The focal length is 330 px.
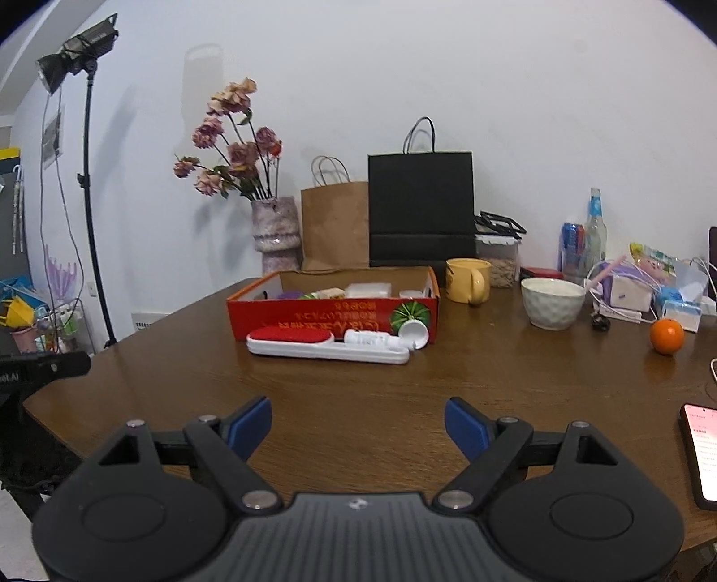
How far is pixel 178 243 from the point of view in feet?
3.624

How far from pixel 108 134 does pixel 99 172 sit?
0.196 m

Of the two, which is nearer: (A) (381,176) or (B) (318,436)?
(B) (318,436)

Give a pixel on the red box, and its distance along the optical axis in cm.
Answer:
(331, 308), 47.7 cm

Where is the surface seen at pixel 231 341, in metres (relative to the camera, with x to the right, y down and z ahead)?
(-0.215, 0.032, 0.530)

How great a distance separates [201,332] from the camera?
0.576m

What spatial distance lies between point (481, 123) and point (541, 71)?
25.3cm

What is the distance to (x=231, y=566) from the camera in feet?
0.121

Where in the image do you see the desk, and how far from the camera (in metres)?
[403, 403], 0.344 metres

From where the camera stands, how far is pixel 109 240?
1.220 meters

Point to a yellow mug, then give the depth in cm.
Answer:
[468,281], 62.9 cm

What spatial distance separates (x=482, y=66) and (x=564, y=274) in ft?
1.918

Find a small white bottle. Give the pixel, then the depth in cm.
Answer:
(371,338), 45.0 cm

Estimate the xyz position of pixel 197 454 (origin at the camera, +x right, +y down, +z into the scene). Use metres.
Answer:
(-0.041, 0.033, 0.072)

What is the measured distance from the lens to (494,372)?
0.386 meters

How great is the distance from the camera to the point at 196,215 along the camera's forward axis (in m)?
1.041

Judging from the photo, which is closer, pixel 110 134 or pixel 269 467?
pixel 269 467

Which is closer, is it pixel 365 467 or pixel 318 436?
pixel 365 467

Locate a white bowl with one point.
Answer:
[553,302]

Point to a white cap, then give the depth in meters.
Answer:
(412, 335), 0.460 meters

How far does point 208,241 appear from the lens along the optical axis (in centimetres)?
106.5

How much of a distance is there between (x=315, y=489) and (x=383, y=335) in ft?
0.821

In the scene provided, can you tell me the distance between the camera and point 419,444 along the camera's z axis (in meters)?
0.279
